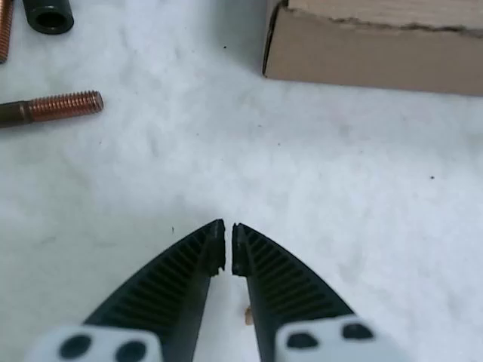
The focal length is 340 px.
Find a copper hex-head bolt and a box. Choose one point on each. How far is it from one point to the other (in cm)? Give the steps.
Copper hex-head bolt: pixel (66, 105), depth ≈ 15.7 cm
Box: pixel (401, 44), depth ≈ 15.5 cm
Difference across the image ≈ 15.6 cm
Depth difference = 15.7 − 15.5 = 0.2 cm
Distance = √(difference across the image² + depth difference²) = √(15.6² + 0.2²) = 15.6 cm
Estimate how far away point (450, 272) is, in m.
0.173
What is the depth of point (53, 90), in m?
0.168
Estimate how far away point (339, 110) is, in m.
0.184
